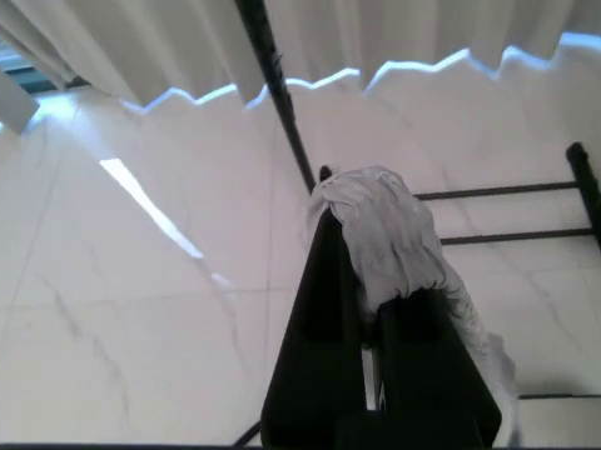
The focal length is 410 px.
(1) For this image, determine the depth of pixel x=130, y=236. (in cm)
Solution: 129 cm
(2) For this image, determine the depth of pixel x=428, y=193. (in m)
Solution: 1.16 m
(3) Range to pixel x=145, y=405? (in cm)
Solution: 103 cm
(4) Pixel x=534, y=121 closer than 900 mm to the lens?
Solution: no
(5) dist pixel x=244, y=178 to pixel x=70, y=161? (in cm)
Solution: 67 cm
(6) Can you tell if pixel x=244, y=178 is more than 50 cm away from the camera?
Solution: yes
